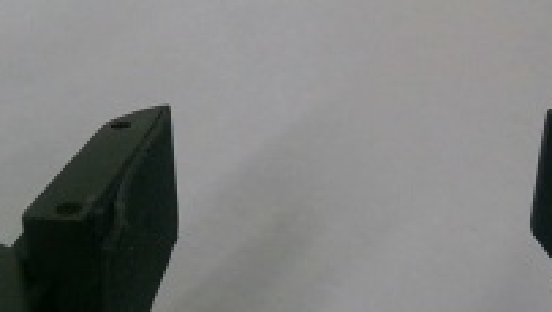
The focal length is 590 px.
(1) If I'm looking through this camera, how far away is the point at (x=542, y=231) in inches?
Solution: 4.4
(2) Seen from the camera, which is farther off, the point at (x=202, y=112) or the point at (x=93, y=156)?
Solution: point at (x=202, y=112)
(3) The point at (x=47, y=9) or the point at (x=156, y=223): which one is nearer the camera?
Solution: point at (x=156, y=223)
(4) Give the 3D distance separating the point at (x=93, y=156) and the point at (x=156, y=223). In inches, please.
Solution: 0.6
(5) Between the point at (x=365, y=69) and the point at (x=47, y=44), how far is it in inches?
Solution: 3.9
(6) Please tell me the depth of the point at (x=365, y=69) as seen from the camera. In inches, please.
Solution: 7.7
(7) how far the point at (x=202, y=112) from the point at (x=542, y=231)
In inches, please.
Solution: 3.9
